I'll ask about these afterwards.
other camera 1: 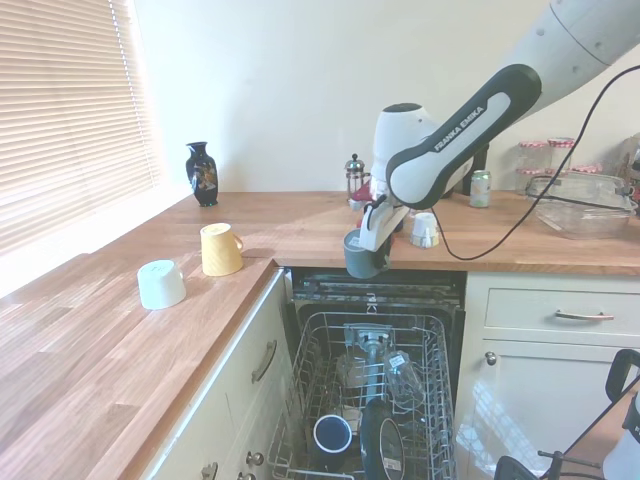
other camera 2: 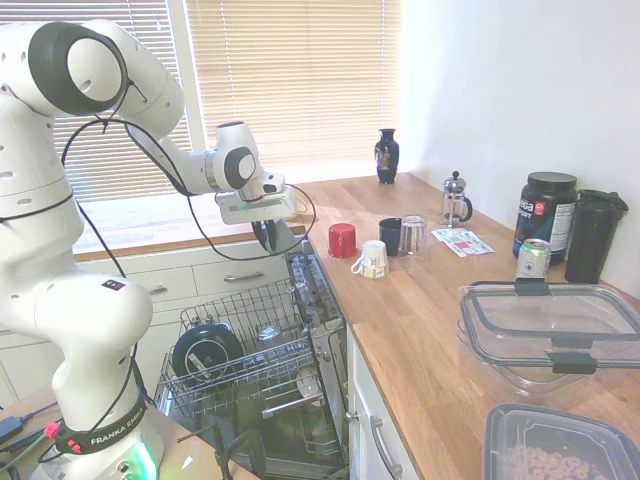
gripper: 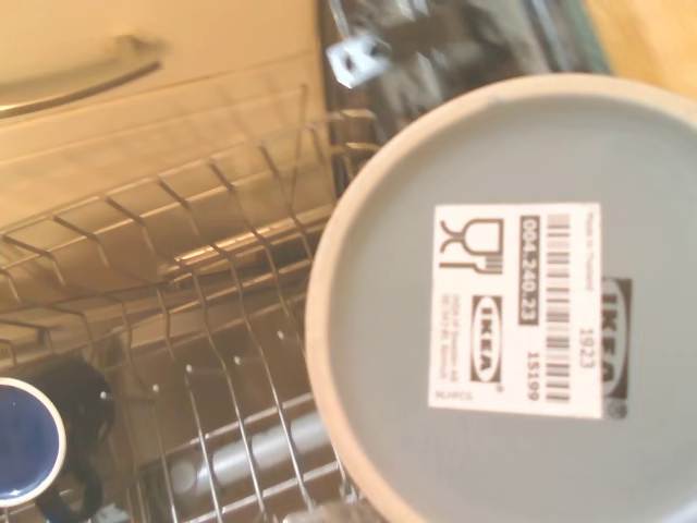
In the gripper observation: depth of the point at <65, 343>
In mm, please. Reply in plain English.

About 549 mm from the camera.

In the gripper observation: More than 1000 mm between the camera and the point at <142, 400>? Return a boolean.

False

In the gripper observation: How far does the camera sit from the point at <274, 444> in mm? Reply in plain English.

Roughly 506 mm.

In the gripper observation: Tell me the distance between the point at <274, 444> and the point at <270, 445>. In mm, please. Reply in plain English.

It comes to 4 mm.

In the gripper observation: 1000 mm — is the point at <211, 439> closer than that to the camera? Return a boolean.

True

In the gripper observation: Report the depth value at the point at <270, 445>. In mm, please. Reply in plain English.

About 507 mm.

